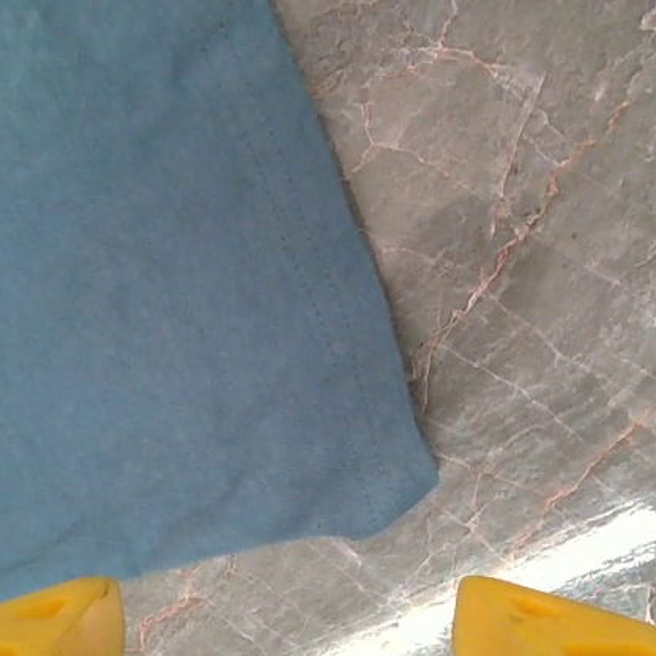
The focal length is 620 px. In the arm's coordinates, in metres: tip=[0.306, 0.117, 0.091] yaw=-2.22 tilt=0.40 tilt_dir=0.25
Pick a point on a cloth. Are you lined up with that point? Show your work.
Cloth: at (84, 339)
Where the gripper would land: (377, 451)
Error right in the image ≈ -0.088 m
Error up in the image ≈ 0.026 m
Image right, in the arm's axes = (cos(yaw), sin(yaw)) = (cos(-2.22), sin(-2.22)) = (-0.605, -0.797)
Image up, in the arm's axes = (-sin(yaw), cos(yaw)) = (0.797, -0.605)
Move = error right × image right + error up × image up = -0.088 × (-0.605, -0.797) + 0.026 × (0.797, -0.605) = (0.074, 0.054) m
Goal = tip + move = (0.306, 0.117) + (0.074, 0.054) = (0.380, 0.171) m
Length of the move = √(0.074² + 0.054²) = 0.092 m
Lined up (within 0.02 m)? 0.092 ≥ 0.02, so no
